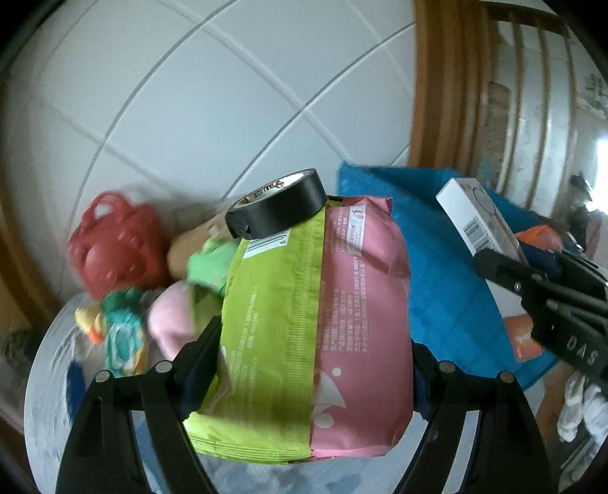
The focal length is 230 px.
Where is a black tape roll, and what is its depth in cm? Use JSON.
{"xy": [277, 209], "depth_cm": 11.0}
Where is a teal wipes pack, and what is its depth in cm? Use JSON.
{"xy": [121, 342], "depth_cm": 36.4}
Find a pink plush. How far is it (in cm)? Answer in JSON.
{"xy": [171, 326], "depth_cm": 38.1}
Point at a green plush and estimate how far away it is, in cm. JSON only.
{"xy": [209, 266], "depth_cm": 42.5}
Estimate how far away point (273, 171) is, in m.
0.683
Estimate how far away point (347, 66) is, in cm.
56.0
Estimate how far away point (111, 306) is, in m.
0.383
